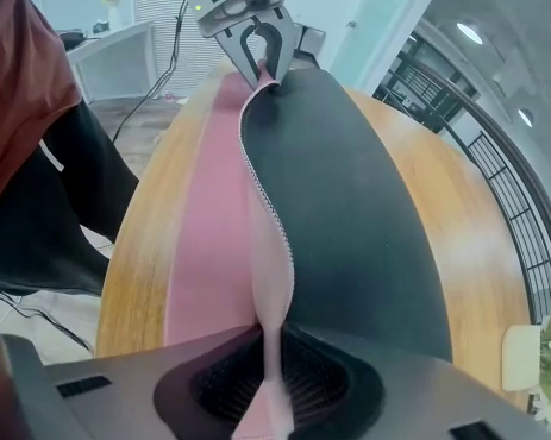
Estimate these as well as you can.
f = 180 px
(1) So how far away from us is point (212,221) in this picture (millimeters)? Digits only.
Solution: 130
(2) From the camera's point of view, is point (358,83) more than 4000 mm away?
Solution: Nope
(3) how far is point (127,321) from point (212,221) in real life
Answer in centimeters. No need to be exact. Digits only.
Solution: 9
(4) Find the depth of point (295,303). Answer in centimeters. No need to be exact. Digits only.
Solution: 11
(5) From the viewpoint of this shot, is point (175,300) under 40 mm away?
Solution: Nope
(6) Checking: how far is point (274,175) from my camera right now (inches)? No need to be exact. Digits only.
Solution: 6
